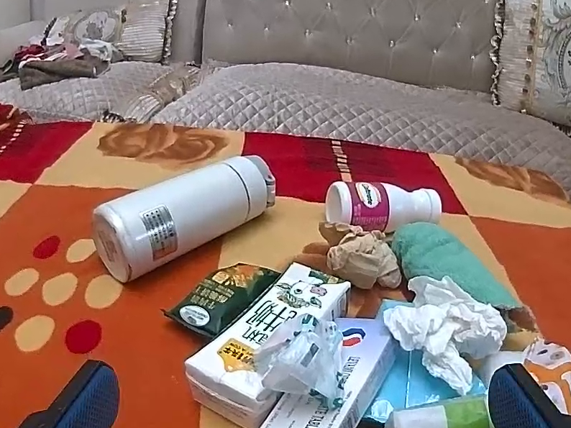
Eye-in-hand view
Question: Does a band rising from the image's bottom edge touch the white flask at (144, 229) before it touches the green snack packet at (224, 294)?
Answer: no

Question: If you swept your eyes down from the top edge of the picture, which of the green snack packet at (224, 294) or the white flask would you come to first?
Answer: the white flask

Question: To retreat from the white flask, should a gripper at the image's centre head left or right in the picture?
Answer: right

Question: Does the white flask appear somewhere other than right of the photo's centre?
Answer: yes

